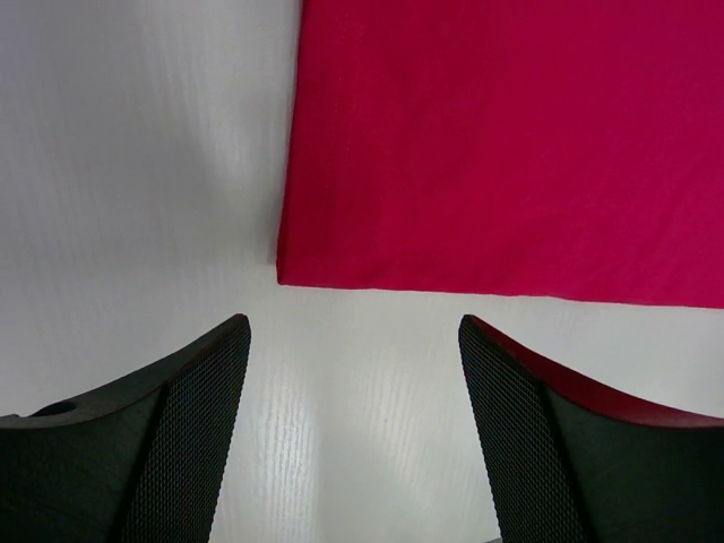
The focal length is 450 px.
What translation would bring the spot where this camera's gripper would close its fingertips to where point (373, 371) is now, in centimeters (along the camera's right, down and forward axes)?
(0.9, 3.2, 7.8)

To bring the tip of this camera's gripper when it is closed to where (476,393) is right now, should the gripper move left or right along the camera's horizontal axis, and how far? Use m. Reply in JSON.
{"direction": "right", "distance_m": 0.038}

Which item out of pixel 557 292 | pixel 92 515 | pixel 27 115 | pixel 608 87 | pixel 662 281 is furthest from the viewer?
pixel 662 281

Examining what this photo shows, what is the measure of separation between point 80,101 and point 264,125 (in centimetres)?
5.7

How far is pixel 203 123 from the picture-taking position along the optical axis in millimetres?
152

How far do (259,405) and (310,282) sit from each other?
0.224ft

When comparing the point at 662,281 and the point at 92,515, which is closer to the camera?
the point at 92,515

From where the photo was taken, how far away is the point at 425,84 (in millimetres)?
170

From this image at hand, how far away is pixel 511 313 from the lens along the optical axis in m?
0.245

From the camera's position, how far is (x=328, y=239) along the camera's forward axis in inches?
7.24

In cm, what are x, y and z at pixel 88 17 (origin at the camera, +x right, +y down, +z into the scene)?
(-8.1, -7.6, 13.0)

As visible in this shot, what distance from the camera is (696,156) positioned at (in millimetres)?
240

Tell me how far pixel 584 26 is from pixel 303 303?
0.543ft

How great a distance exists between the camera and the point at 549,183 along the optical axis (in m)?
0.210

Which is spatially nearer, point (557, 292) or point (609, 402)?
point (609, 402)

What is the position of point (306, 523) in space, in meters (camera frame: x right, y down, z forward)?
(-0.033, 0.146, 0.258)

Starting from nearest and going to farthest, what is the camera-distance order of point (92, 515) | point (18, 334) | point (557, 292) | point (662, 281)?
point (92, 515) < point (18, 334) < point (557, 292) < point (662, 281)

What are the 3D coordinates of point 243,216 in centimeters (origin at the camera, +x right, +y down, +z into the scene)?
(-4.6, -2.2, 17.1)

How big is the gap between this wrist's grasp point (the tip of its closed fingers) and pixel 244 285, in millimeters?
58

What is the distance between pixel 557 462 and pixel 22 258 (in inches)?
6.77

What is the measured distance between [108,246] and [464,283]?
154 mm

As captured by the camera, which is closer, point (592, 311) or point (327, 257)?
point (327, 257)

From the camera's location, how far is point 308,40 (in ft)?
0.496

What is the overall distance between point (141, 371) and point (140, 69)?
3.89 inches

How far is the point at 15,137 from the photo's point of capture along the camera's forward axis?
5.35 inches

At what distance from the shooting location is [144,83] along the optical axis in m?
0.141

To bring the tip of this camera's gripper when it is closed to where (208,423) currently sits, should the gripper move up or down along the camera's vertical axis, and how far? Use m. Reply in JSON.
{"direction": "down", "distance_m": 0.019}
